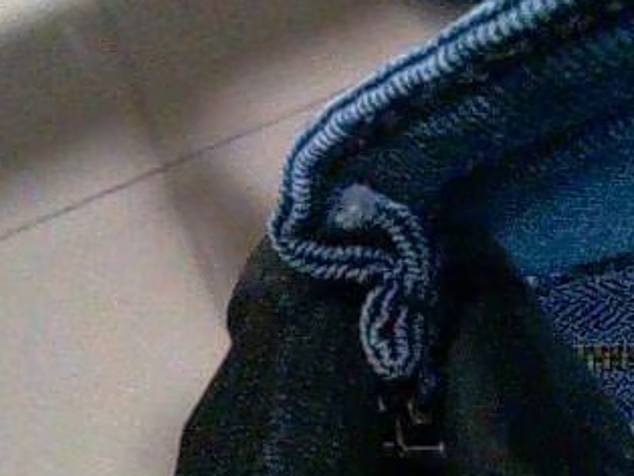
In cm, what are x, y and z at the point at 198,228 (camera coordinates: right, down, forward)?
(-12.1, -0.9, 83.7)

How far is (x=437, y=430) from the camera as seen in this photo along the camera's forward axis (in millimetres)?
72

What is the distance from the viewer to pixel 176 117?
0.894m

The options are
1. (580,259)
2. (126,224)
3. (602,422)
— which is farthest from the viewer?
(126,224)

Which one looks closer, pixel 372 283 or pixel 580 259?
pixel 372 283

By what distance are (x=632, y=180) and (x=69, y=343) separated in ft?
2.528

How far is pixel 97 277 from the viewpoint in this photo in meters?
0.829

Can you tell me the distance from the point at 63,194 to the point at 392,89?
0.854m

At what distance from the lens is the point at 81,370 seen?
2.593 feet

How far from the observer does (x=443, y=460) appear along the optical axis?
6.7 centimetres

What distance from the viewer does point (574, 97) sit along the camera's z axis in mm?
68

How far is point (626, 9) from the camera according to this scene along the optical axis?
6.0 cm

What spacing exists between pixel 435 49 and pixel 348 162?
1.3 cm

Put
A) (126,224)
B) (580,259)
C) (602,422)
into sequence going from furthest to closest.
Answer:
(126,224) → (580,259) → (602,422)

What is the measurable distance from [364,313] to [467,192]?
0.68 inches

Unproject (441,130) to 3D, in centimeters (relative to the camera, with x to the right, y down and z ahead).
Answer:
(1.1, -0.9, 7.0)

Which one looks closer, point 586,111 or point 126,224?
point 586,111

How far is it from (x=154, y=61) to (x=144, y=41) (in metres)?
0.034

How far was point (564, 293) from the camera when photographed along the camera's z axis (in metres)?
0.111

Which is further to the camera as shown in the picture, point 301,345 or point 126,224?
point 126,224

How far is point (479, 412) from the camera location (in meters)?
0.064

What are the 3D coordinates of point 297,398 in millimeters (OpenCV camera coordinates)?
(-2, 13, 65)
